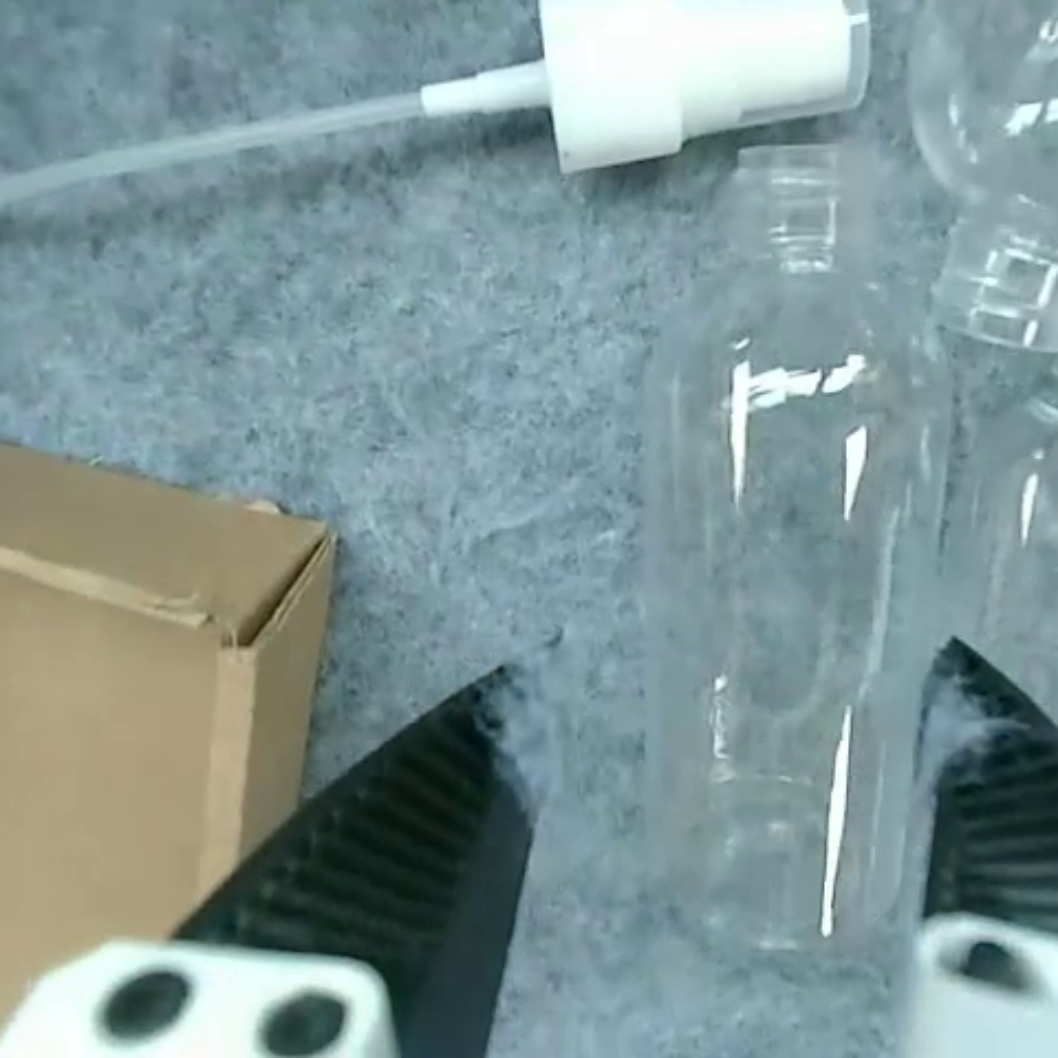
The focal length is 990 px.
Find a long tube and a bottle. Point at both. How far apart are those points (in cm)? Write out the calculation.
Long tube: pixel (14, 188), depth ≈ 15.3 cm
Bottle: pixel (799, 402), depth ≈ 15.8 cm
Gap across the image ≈ 12.5 cm
Depth gap = 15.8 − 15.3 = 0.5 cm
Distance = √(gap across the image² + depth gap²) = √(12.5² + 0.5²) = 12.5 cm
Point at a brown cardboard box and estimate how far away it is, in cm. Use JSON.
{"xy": [106, 633], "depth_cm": 18.0}
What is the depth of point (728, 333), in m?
0.154
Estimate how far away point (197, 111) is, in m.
0.147
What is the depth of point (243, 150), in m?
0.149
